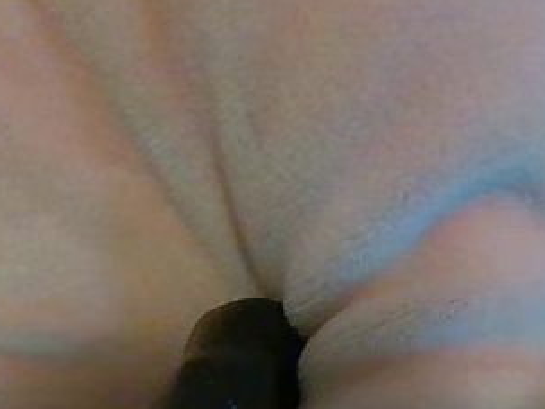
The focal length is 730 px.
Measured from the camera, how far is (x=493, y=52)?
0.066 m

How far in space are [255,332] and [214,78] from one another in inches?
1.07

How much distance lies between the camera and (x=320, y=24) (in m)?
0.070

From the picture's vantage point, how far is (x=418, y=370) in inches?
2.62

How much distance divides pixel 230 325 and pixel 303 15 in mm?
34

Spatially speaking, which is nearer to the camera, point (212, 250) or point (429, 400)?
point (429, 400)

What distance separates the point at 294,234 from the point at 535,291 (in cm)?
2.6

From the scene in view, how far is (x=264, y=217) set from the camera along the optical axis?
0.080 m

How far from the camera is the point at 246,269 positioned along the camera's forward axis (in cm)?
8.8

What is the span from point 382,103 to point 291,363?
30 mm

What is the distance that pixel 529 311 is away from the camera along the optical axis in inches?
2.63

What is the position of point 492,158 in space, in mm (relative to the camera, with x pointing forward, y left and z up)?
(66, -20, 4)

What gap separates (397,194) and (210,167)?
0.024 meters

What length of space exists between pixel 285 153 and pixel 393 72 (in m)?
0.014

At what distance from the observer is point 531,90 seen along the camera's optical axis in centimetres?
6.6

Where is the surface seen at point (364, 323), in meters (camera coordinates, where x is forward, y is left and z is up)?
(0.069, -0.009, -0.012)

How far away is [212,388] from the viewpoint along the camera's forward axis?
0.070 meters

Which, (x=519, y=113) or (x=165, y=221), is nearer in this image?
(x=519, y=113)

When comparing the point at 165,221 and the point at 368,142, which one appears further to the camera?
the point at 165,221

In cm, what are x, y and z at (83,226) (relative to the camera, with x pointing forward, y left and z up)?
(9.2, 2.3, -0.3)

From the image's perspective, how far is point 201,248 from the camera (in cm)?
9.1
